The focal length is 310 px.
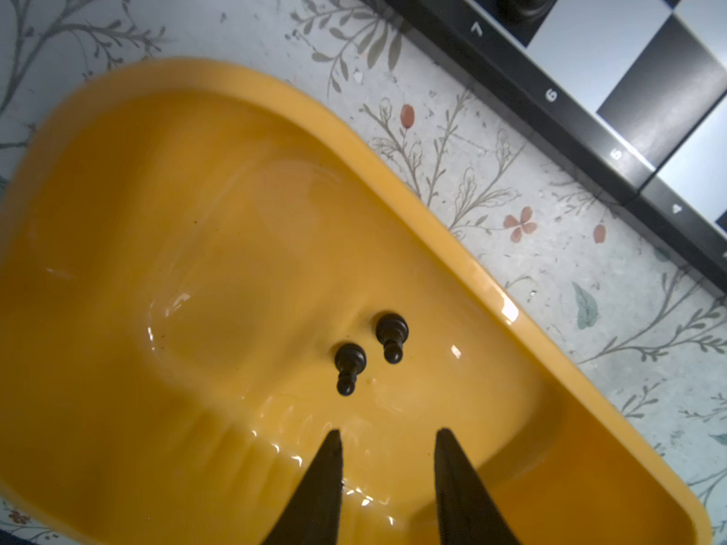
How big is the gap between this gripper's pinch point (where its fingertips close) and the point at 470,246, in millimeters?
85

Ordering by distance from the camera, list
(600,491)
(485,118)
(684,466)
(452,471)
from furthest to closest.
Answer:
(684,466)
(600,491)
(485,118)
(452,471)

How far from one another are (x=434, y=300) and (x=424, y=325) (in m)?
0.01

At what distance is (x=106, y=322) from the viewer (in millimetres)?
133

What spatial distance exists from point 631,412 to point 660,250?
0.09 meters

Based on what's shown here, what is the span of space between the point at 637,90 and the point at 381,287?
11.4 cm

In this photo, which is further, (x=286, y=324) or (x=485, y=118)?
(x=286, y=324)

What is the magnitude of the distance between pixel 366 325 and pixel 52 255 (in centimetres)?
10.8

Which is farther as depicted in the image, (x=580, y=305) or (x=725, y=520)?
(x=725, y=520)

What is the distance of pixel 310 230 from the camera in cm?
13.5

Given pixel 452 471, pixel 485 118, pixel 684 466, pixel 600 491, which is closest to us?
pixel 452 471

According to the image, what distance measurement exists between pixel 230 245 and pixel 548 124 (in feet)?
0.44

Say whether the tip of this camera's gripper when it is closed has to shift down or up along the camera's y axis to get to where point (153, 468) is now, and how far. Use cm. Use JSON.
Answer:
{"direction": "down", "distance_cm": 2.9}

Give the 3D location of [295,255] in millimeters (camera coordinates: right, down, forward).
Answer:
(-30, -7, 140)

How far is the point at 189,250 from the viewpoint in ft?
0.47

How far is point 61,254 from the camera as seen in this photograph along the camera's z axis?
0.09 metres

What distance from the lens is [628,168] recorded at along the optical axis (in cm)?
10.3

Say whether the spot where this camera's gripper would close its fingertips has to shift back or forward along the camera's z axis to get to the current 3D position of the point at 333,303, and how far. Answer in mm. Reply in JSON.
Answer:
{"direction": "forward", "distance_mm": 53}

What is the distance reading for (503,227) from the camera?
0.13 meters

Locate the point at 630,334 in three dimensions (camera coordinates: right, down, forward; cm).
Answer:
(13.4, 2.9, 14.2)

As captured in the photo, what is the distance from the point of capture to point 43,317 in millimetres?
103

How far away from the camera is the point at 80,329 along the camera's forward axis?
0.12 meters

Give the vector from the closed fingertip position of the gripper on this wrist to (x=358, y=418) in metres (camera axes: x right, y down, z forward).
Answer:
(-0.009, 0.024, 0.076)

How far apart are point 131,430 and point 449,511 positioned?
0.14 m

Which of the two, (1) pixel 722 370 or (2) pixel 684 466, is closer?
(1) pixel 722 370

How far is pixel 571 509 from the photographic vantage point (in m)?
0.15

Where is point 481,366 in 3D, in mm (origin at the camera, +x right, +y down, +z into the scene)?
(61, 45, 152)
